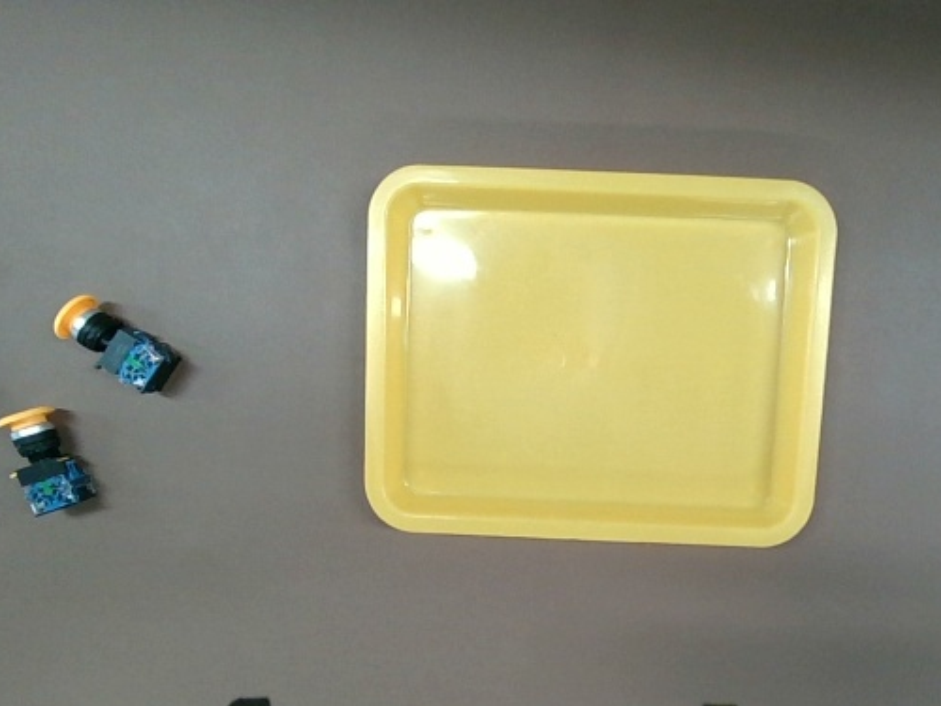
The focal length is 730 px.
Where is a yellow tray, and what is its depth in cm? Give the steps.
Location: (597, 356)
Opposite edges: (367, 346), (822, 365)
Span in the image = √((822 − 367)² + (365 − 346)²) = 455 px
Physical span ≈ 33.7 cm
Distance = focal length × physical span / span in the image = 730 × 33.7 / 455 = 54.1 cm
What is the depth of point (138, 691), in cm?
59.3
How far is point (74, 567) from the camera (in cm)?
58.1
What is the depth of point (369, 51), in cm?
53.3
